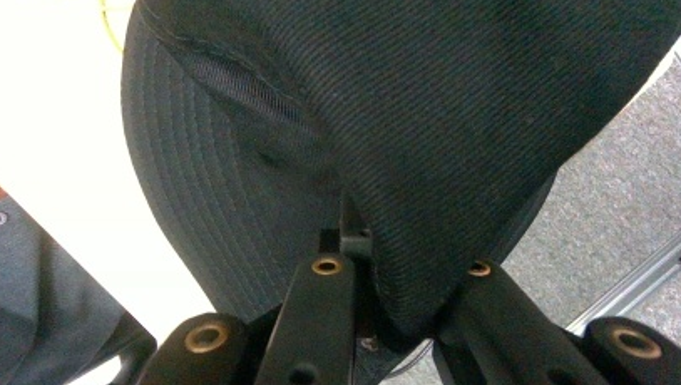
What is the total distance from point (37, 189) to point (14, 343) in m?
0.159

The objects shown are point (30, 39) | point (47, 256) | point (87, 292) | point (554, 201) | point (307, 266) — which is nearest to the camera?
point (307, 266)

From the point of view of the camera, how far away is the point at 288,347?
55 mm

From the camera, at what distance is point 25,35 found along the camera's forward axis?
0.335 m

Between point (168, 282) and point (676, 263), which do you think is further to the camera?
point (676, 263)

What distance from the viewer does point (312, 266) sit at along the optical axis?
78 millimetres

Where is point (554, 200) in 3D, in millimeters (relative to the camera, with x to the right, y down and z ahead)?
(609, 22, 1026)

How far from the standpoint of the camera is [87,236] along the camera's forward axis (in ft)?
1.152

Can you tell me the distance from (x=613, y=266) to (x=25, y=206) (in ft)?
4.353

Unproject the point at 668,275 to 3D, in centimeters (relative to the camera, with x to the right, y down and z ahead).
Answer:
(97.2, 24.6, 106.5)

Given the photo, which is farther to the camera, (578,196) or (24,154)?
(578,196)

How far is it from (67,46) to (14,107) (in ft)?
0.251

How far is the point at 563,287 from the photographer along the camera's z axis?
1.051 metres

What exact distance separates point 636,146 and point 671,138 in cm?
10.4

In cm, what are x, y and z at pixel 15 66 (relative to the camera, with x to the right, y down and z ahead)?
(-30.1, -11.7, 33.7)

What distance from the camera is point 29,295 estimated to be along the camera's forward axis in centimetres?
37.2

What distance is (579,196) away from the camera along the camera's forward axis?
3.376 feet

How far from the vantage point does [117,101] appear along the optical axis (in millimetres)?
346

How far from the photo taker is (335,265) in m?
0.078

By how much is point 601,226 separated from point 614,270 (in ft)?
0.459

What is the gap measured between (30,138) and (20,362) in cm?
23.5

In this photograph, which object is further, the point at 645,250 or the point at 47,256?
the point at 645,250

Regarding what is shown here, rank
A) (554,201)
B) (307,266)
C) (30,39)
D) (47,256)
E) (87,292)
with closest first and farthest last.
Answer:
(307,266) → (30,39) → (47,256) → (87,292) → (554,201)
